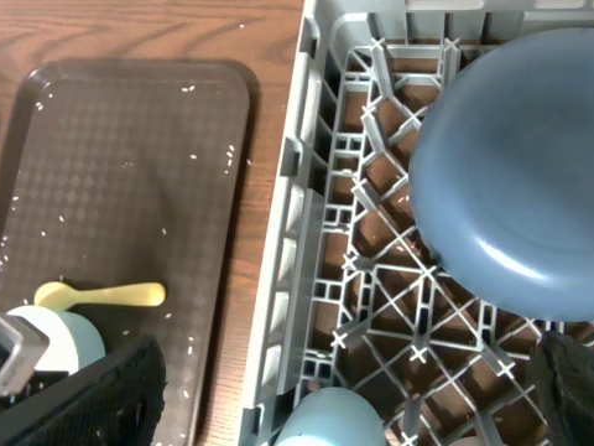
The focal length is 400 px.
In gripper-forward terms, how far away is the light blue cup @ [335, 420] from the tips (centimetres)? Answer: About 10.6 cm.
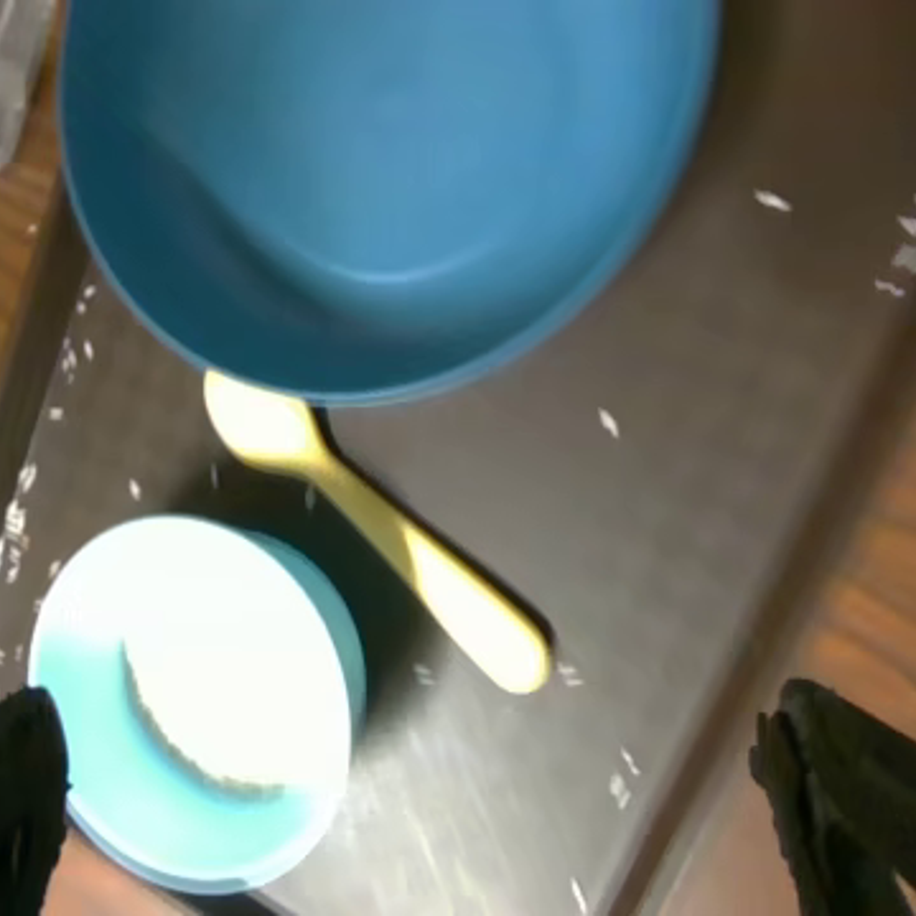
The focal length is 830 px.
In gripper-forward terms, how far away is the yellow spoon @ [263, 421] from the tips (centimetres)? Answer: About 20.2 cm.
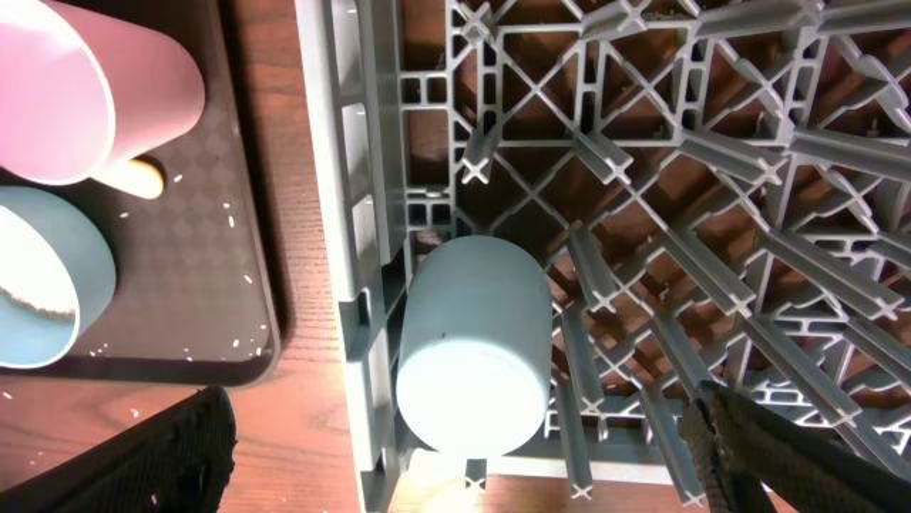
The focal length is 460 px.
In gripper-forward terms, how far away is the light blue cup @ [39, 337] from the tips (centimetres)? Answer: About 18.7 cm.
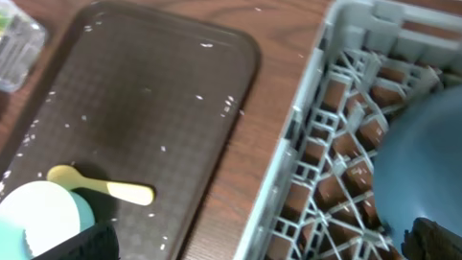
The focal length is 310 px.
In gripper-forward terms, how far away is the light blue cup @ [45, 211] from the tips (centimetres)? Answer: About 24.4 cm.
